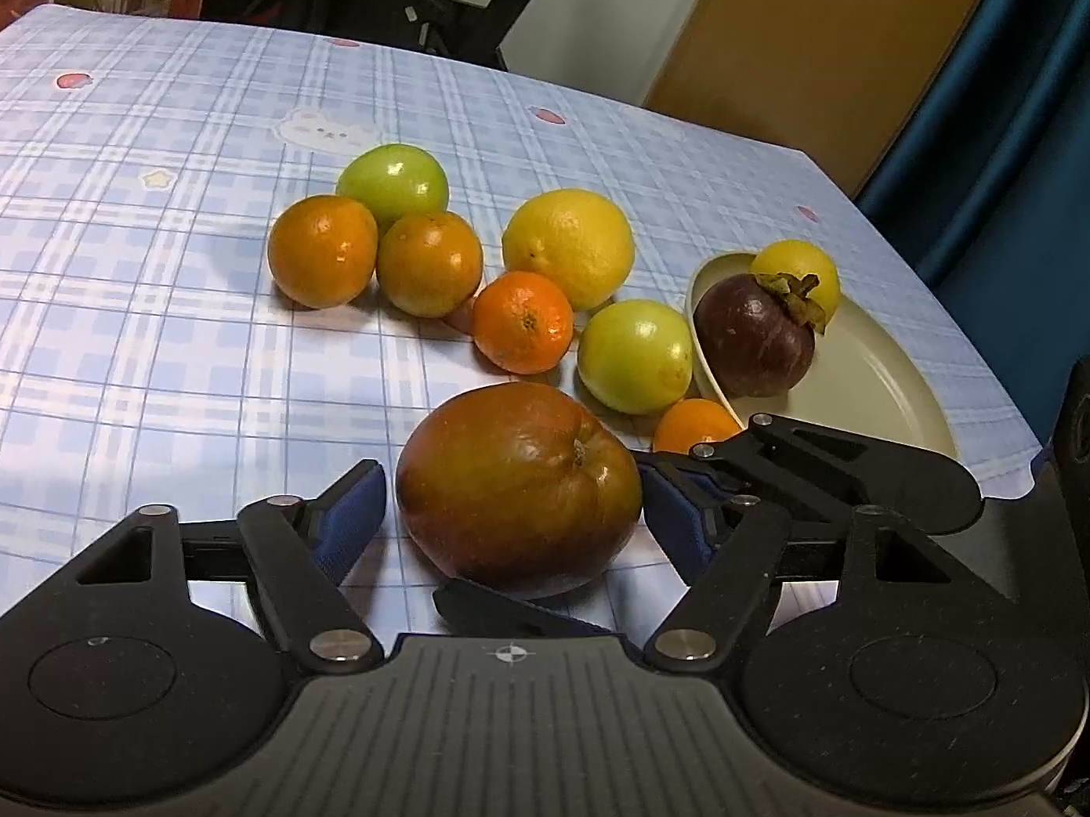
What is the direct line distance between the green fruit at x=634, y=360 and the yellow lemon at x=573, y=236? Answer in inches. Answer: 2.2 in
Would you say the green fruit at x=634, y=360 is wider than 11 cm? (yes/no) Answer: No
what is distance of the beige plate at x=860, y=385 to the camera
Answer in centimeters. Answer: 29.3 cm or so.
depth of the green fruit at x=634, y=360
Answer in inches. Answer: It's 8.0 in away.
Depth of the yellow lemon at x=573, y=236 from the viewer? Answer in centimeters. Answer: Depth: 22.5 cm.
